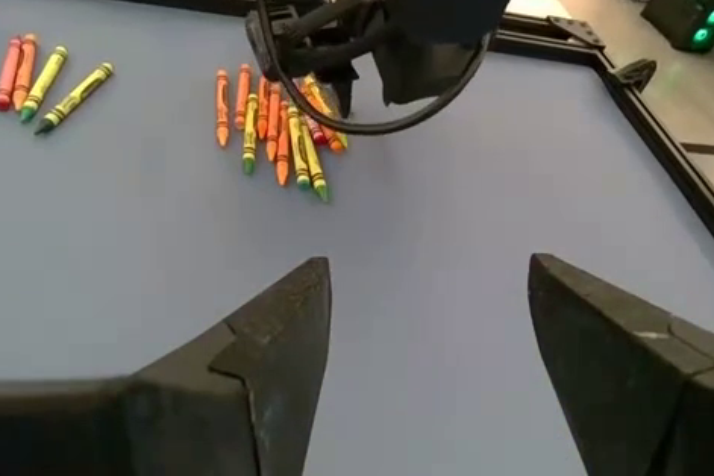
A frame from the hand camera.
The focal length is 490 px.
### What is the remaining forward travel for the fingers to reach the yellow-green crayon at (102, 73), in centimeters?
29.9 cm.

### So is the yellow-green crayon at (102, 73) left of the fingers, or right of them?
It's left for the yellow-green crayon at (102, 73).

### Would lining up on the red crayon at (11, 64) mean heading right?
Nope.

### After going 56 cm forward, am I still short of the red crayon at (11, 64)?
Nope.

